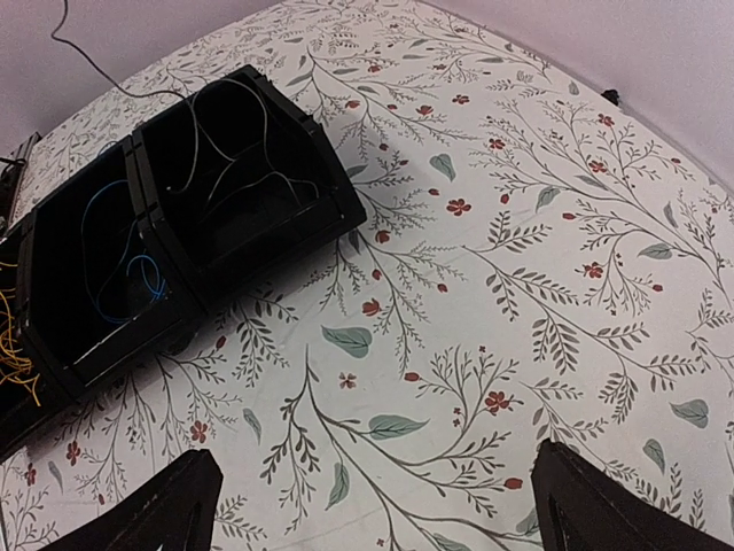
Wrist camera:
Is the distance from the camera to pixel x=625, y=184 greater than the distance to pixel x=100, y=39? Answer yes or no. no
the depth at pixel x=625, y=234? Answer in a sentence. The distance from the camera to pixel x=625, y=234 is 0.245 m.
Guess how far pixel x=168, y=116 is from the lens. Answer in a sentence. The camera is separated from pixel x=168, y=116 by 0.281 m.
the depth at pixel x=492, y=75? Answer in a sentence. Pixel x=492, y=75 lies at roughly 0.369 m from the camera.
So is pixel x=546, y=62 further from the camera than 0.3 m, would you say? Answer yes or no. yes
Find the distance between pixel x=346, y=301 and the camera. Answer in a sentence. From the lens, pixel x=346, y=301 is about 0.253 m away.
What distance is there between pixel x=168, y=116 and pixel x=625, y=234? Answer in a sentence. The vector from pixel x=168, y=116 to pixel x=625, y=234 has a length of 0.374 m.
